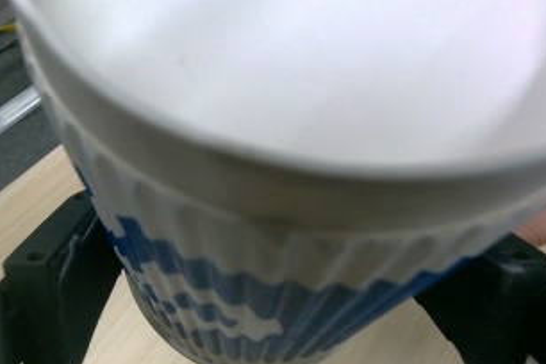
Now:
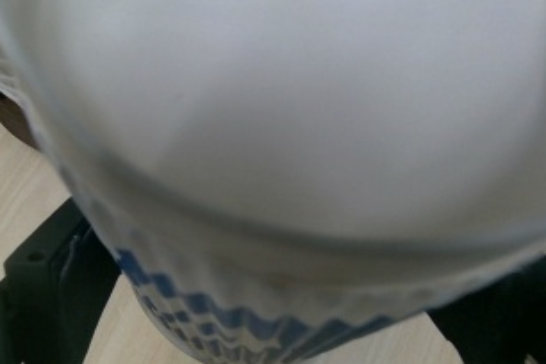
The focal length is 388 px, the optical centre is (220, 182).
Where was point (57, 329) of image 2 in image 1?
on the gripper
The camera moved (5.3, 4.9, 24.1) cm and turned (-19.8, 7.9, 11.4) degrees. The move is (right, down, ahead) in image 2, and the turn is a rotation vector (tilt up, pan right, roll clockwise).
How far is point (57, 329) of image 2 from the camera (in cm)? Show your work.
In image 1: it moves with the camera, so can't triangulate
Estimated depth ≈ 6.3 cm
